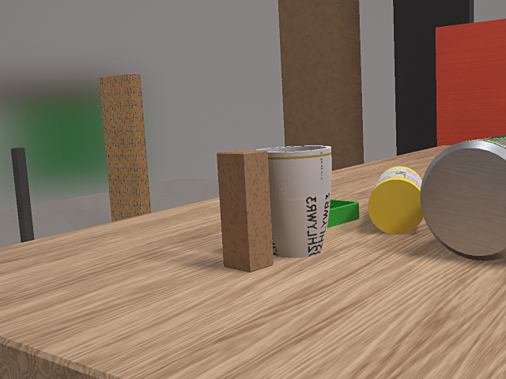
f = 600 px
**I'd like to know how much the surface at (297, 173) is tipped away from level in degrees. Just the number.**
88

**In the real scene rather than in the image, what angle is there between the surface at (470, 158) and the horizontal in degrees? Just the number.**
90

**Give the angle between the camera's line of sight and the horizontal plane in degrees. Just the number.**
8

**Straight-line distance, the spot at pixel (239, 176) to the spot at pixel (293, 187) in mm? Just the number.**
41

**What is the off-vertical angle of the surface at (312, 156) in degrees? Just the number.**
1

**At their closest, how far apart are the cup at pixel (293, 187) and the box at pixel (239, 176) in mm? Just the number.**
10

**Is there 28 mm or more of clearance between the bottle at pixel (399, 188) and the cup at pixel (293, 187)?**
yes

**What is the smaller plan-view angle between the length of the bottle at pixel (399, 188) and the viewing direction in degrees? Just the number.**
16

